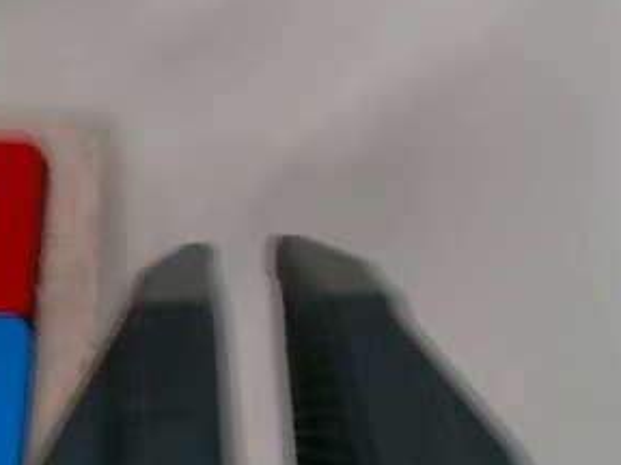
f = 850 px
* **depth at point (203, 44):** 16 cm.
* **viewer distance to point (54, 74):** 15 cm.
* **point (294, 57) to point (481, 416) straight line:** 10 cm.
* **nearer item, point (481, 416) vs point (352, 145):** Point (481, 416).
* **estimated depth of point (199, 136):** 15 cm.
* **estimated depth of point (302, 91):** 16 cm.
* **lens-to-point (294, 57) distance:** 16 cm.
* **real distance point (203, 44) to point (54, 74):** 3 cm.
